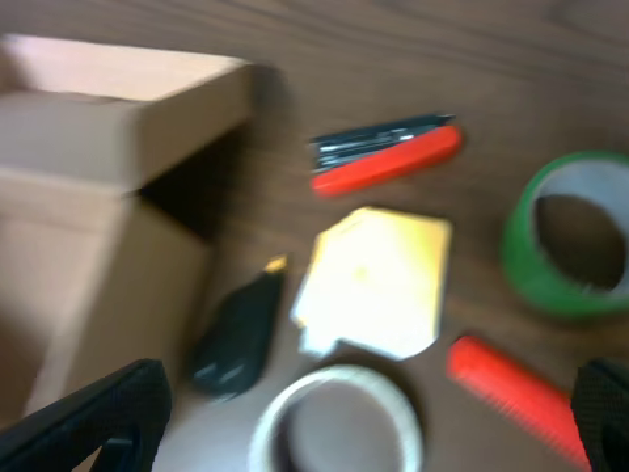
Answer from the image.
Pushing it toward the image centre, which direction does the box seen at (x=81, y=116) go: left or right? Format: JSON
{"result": "right"}
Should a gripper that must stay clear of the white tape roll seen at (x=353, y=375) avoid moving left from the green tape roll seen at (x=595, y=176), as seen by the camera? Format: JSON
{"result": "yes"}
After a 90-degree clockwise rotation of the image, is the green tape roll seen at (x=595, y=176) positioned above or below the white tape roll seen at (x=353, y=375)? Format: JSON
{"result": "below"}
